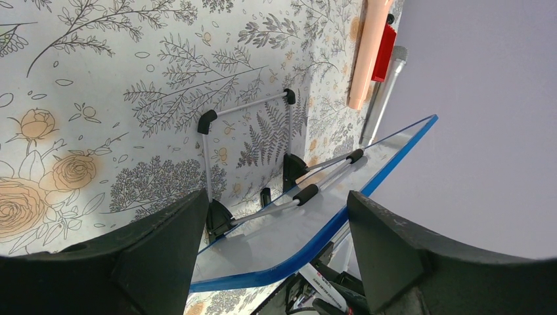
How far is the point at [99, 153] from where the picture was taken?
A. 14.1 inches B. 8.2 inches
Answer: B. 8.2 inches
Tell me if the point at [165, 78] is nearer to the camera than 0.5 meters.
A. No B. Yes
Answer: B. Yes
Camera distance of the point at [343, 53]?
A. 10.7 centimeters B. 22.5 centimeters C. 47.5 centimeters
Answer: C. 47.5 centimeters
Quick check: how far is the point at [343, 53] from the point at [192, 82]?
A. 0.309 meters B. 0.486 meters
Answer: A. 0.309 meters
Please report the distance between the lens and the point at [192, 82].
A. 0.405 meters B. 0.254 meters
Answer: B. 0.254 meters
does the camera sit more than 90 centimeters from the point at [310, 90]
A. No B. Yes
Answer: A. No
